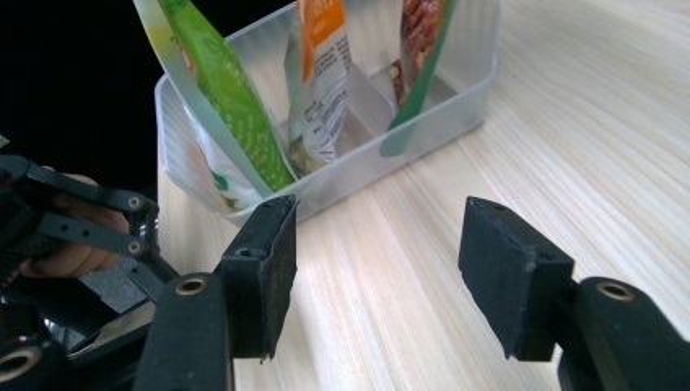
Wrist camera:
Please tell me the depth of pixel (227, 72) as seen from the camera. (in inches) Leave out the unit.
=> 8.6
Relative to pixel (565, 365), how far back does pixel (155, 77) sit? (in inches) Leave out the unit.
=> 31.9
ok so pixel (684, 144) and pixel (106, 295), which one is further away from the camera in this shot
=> pixel (106, 295)
